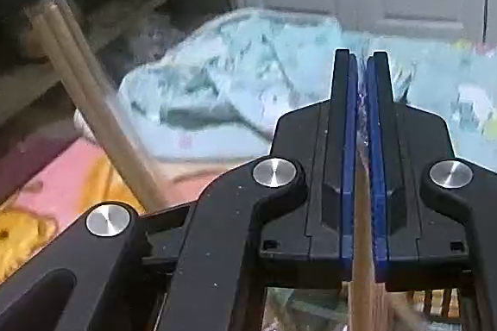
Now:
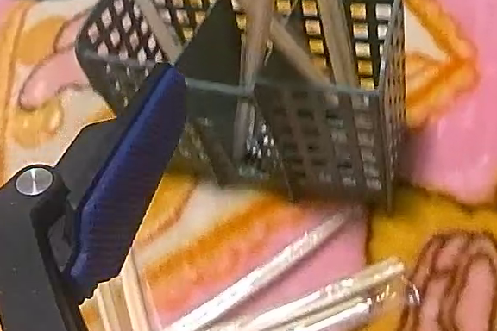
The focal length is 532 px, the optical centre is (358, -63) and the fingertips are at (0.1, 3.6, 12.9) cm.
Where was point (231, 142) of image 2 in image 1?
[319, 329]
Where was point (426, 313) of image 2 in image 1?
out of view
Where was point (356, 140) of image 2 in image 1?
out of view
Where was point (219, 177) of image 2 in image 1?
out of view
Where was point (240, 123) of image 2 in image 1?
[327, 315]
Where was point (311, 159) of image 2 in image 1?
out of view
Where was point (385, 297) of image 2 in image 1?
out of view
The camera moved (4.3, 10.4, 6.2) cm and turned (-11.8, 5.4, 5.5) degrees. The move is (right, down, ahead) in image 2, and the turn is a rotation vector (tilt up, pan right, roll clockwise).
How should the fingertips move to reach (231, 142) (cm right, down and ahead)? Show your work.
Match in image 1: (319, 329)
Lens distortion: too large to triangulate
Estimated depth ~ 28.4 cm
Right of the camera ~ -7.3 cm
Down from the camera ~ 11.8 cm
From the fingertips = (right, down, depth) - fingertips = (-7.3, 11.8, 28.4) - (0.1, 3.6, 12.9) = (-7.4, 8.2, 15.5) cm
Is that point where the fingertips would close? no
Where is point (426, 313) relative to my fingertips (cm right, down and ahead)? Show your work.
Match in image 1: out of view, so can't triangulate
Estimated depth ~ 21.9 cm
Right of the camera ~ 3.4 cm
Down from the camera ~ 19.2 cm
From the fingertips = (right, down, depth) - fingertips = (3.4, 19.2, 21.9) - (0.1, 3.6, 12.9) = (3.3, 15.6, 9.0) cm
Is that point where the fingertips would close? no
